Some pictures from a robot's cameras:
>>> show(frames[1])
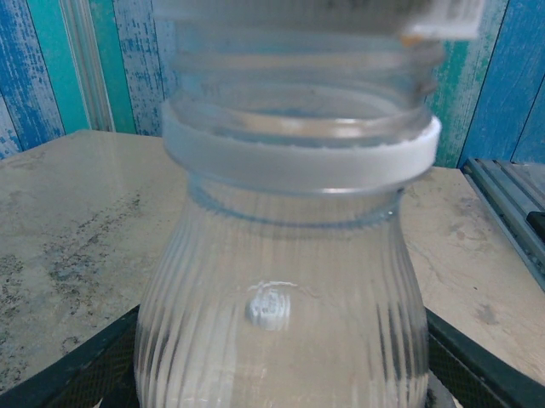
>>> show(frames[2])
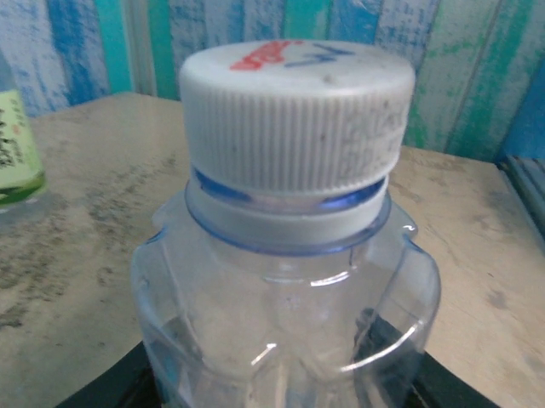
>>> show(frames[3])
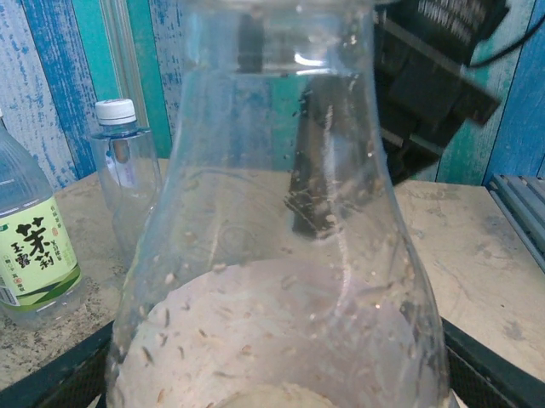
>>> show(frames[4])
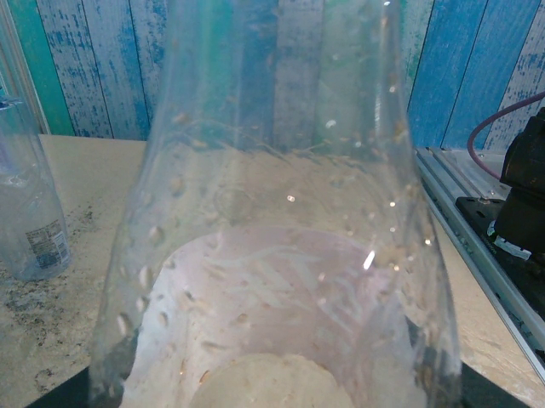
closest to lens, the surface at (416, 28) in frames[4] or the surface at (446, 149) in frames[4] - The surface at (416, 28) in frames[4]
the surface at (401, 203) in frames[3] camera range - 51.0cm
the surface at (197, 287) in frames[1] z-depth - 7.4cm
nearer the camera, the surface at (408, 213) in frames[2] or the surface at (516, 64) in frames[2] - The surface at (408, 213) in frames[2]
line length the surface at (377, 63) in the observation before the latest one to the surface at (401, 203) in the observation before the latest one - 41.6cm
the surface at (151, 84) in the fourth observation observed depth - 60.7cm
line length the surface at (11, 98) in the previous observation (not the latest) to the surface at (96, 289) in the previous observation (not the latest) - 36.0cm
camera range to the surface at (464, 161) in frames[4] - 58.8cm
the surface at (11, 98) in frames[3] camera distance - 50.0cm
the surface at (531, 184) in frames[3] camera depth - 56.0cm
